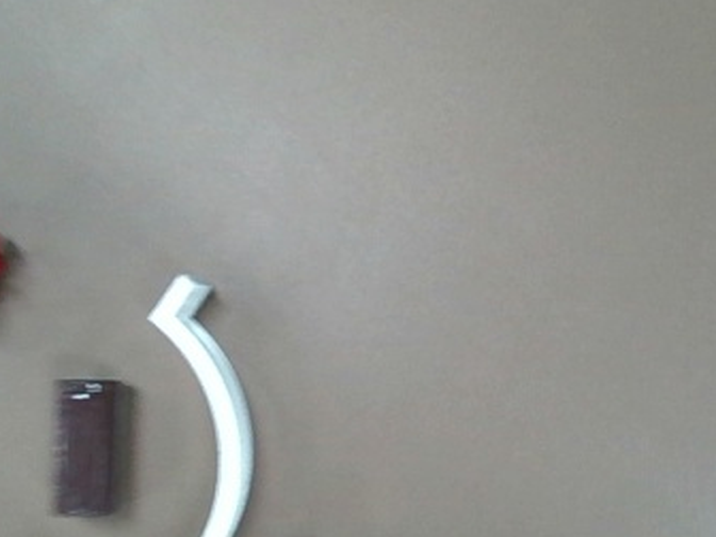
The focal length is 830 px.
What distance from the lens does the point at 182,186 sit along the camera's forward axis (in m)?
0.399

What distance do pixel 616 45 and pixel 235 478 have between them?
0.860 feet

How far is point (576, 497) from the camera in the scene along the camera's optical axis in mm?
362

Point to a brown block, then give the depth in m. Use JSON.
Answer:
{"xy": [88, 444], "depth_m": 0.368}

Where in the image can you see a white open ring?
(235, 469)

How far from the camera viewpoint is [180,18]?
0.410m

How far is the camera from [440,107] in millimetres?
391

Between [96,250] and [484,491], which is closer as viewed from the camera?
[484,491]

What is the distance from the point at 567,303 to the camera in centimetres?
37.3

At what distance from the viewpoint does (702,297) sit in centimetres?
36.7

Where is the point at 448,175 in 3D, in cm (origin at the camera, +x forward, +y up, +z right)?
(38.6, 4.3, 4.2)

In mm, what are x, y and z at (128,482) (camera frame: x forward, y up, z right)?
(384, -101, -108)

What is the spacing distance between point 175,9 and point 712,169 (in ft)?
0.871

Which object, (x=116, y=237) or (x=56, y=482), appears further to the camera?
(x=116, y=237)

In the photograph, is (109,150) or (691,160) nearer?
(691,160)

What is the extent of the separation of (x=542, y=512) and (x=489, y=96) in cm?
19.1

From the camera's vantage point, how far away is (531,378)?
371 millimetres

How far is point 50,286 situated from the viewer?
1.314ft

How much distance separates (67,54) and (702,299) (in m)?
0.325
